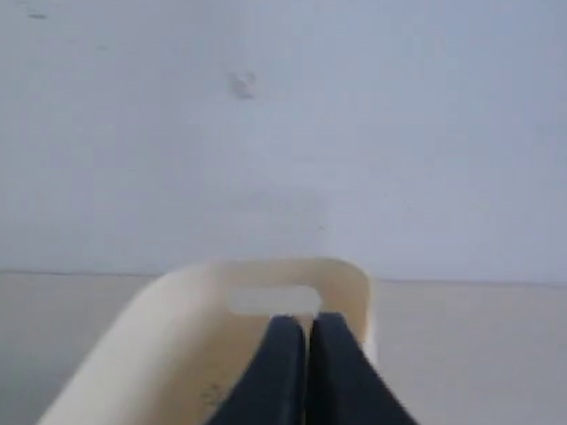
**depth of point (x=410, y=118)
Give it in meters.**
roughly 0.619 meters

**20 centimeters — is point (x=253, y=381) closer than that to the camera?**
yes

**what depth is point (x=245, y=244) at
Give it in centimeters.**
roughly 75.8 centimeters

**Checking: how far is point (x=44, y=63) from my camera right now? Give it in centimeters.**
roughly 70.9 centimeters

